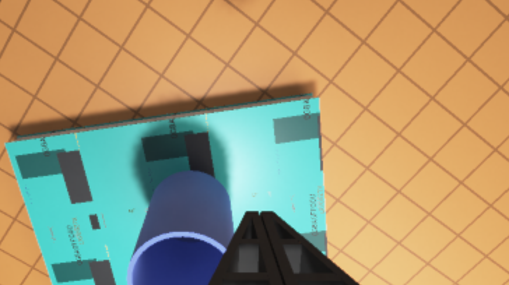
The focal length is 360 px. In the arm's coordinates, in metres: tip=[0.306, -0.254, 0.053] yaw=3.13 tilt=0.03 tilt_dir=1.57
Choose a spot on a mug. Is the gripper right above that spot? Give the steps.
Mug: pixel (179, 260)
Spot straight below the gripper: (235, 128)
Error right in the picture ≈ -0.042 m
Error up in the picture ≈ -0.096 m
Picture right, in the arm's axes = (cos(yaw), sin(yaw)) = (cos(3.13), sin(3.13)) = (-1.000, 0.012)
Picture up, in the arm's axes = (-sin(yaw), cos(yaw)) = (-0.012, -1.000)
Move = error right × picture right + error up × picture up = -0.042 × (-1.000, 0.012) + (-0.096) × (-0.012, -1.000) = (0.043, 0.095) m
New position = tip + move = (0.306, -0.254) + (0.043, 0.095) = (0.349, -0.159) m
Length of the move = √(0.043² + 0.095²) = 0.104 m
Lined up (within 0.02 m)? 0.104 ≥ 0.02, so no
